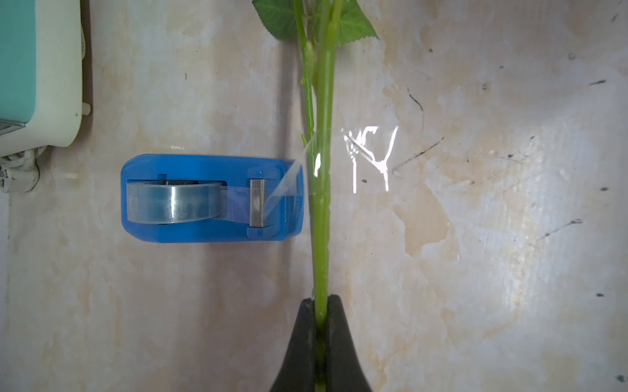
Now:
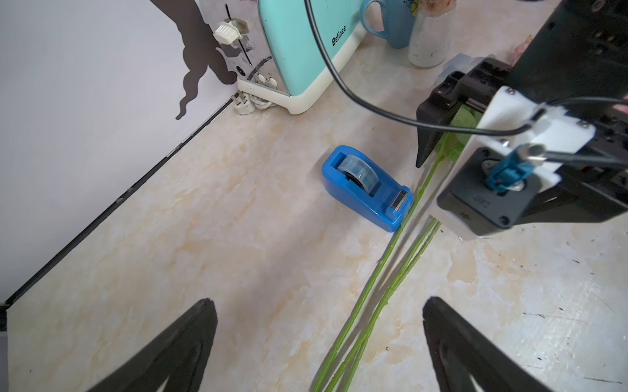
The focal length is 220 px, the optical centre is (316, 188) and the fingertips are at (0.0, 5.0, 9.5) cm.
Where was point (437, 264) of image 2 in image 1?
[384, 238]
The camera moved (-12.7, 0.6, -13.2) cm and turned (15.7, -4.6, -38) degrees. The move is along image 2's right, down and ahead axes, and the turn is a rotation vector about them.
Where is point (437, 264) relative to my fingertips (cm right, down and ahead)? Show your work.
Match in image 1: (384, 238)
Lens distortion: small
Corrected for the turn = (384, 238) rotated by (-15.7, 4.6, 38) degrees = (339, 350)
Parallax in x = 339 - 437 = -98 px
Pixels from centre = 339 - 316 = 23 px
Depth = (focal length * move right - pixels from centre * move ahead) / parallax = (220 * (-12.7) - 23 * (-13.2)) / (-98) = (-2794 - (-303.6)) / (-98) = -2490.4 / (-98) = 25.4 cm
Right of the camera ~ 14.0 cm
Down from the camera ~ 8.2 cm
Offset = (right, down, depth) - fingertips = (14.0, 8.2, 25.4) - (0.0, 5.0, 9.5) = (14.0, 3.2, 15.9) cm
Would closing now pinch that exact spot? no
